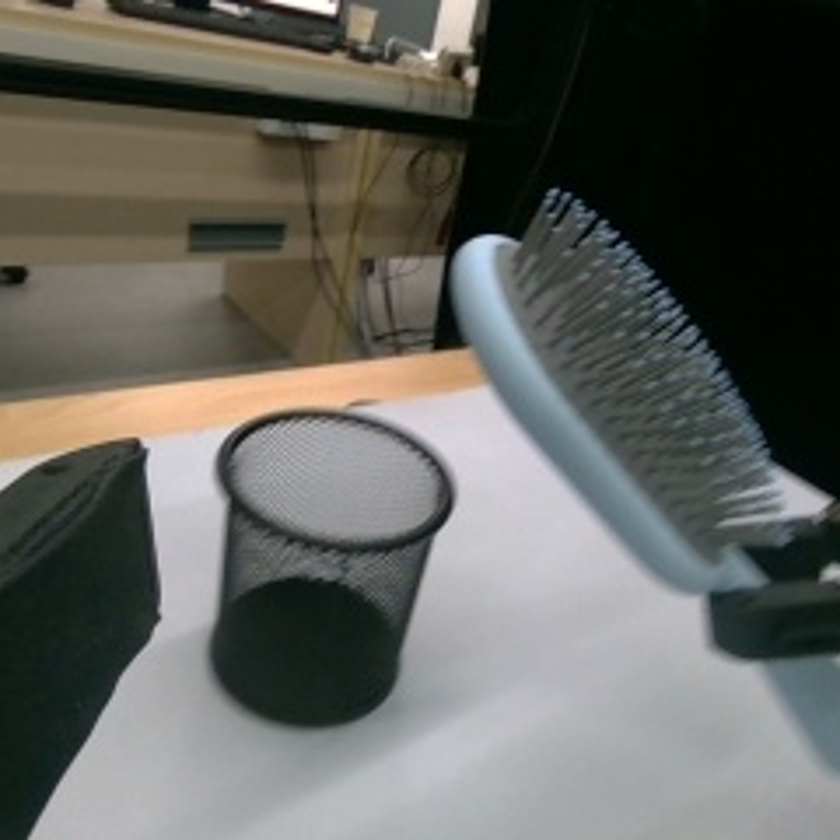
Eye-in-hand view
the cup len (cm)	12.7
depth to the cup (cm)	25.8
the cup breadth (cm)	7.2
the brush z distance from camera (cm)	20.3
